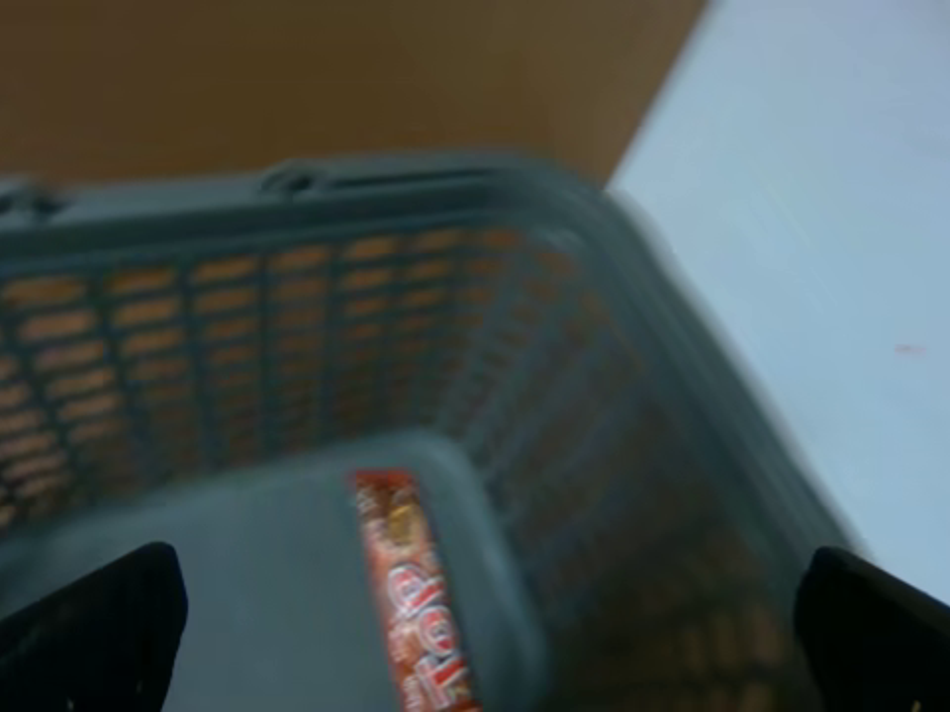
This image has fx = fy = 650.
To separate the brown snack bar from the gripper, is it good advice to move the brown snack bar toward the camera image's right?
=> no
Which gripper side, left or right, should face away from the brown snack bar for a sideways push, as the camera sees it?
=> right
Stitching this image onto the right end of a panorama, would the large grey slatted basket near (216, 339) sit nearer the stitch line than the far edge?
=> yes
